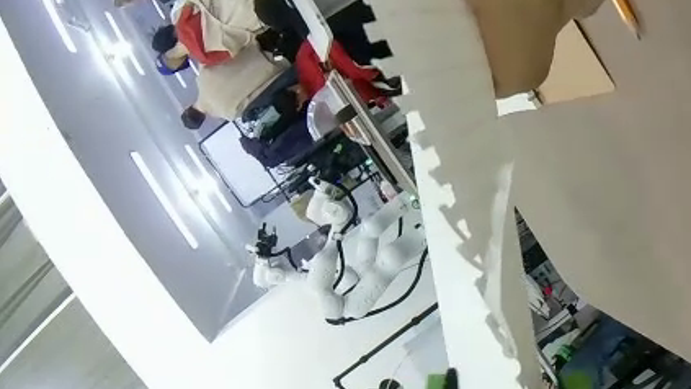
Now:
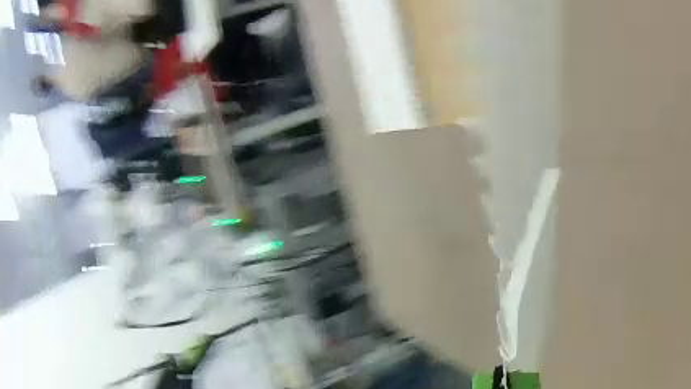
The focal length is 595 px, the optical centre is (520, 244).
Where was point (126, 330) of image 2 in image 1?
[338, 326]
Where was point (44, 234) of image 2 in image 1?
[241, 249]
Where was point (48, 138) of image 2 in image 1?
[214, 162]
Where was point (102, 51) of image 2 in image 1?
[239, 70]
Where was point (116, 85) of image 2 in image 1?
[263, 97]
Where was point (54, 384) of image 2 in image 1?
out of view
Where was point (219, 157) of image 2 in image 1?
[380, 143]
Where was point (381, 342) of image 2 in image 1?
hidden
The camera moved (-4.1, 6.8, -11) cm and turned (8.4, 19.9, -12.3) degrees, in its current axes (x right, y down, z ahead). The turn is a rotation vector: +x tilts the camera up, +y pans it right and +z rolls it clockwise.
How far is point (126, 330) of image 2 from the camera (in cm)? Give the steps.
In image 1: (338, 326)
Lens distortion: too large to triangulate
Depth: about 295.1 cm
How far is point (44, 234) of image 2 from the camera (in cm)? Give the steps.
In image 1: (241, 249)
Lens distortion: too large to triangulate
Depth: about 326.3 cm
